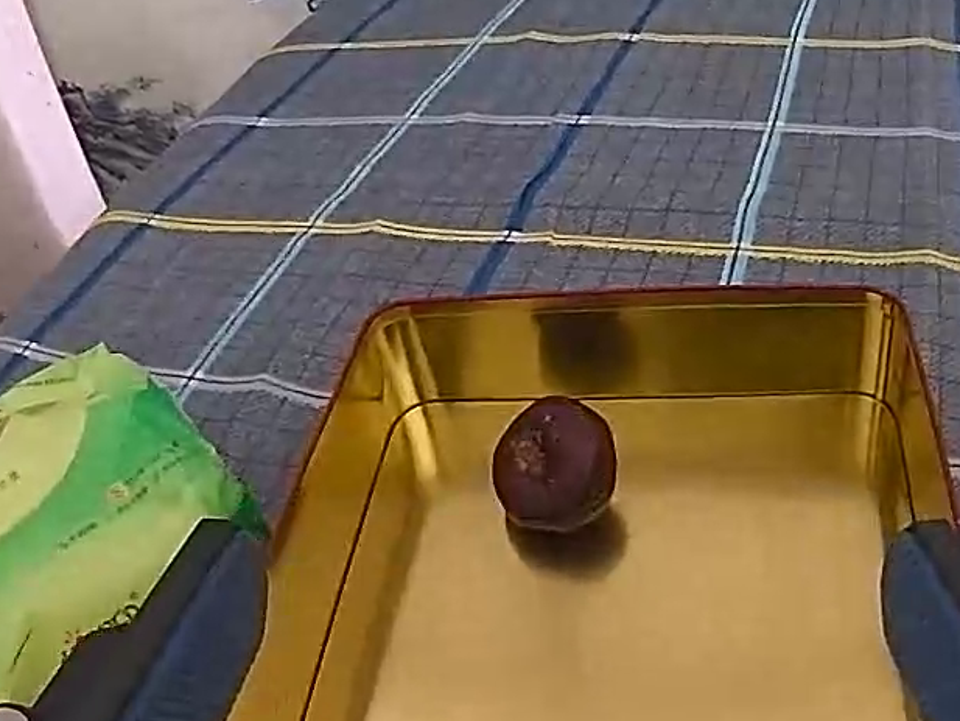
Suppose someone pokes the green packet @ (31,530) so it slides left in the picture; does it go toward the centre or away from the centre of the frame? away from the centre
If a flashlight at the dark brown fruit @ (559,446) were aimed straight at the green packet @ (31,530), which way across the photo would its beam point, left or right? left
